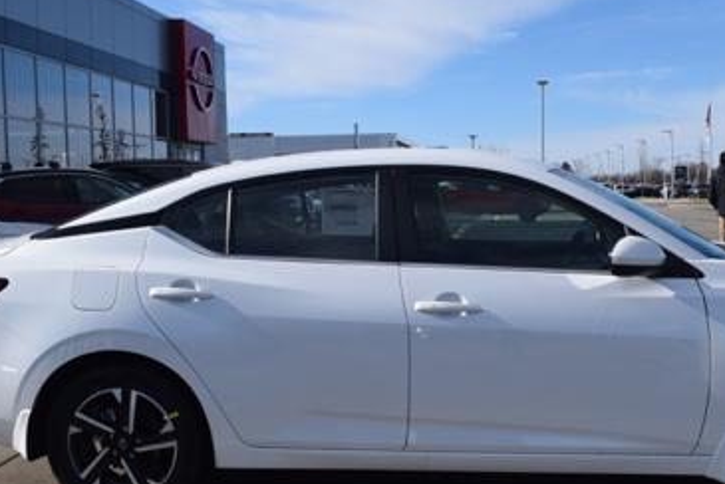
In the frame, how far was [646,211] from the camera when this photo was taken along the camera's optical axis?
4493 millimetres

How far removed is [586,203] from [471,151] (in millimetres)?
629

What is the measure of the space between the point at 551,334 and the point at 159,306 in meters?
1.65

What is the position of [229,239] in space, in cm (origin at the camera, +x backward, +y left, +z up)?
(-451, 57, 1)

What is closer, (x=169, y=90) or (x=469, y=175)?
(x=469, y=175)

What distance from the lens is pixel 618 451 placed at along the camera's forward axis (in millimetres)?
4102

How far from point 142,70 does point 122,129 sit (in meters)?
2.67

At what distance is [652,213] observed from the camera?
14.9 feet

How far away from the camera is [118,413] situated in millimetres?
4444

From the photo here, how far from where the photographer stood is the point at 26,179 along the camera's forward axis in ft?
45.0

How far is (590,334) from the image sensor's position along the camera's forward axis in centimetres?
405

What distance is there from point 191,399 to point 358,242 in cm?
98

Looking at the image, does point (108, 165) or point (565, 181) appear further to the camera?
point (108, 165)

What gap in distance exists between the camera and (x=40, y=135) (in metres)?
25.0

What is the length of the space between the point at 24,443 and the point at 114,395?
47cm

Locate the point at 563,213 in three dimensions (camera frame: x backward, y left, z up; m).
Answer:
(-4.29, -0.86, 0.12)

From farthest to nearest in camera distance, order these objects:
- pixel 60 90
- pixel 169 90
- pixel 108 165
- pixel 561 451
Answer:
pixel 169 90 → pixel 60 90 → pixel 108 165 → pixel 561 451

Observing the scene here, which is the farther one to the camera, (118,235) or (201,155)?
(201,155)

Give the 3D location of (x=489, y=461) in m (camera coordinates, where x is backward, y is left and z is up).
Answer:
(-4.20, -0.53, -0.92)

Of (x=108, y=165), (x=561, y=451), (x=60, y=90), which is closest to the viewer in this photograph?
(x=561, y=451)

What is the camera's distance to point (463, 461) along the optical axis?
422cm

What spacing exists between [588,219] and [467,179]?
1.82 ft

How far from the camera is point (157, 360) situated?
4358mm
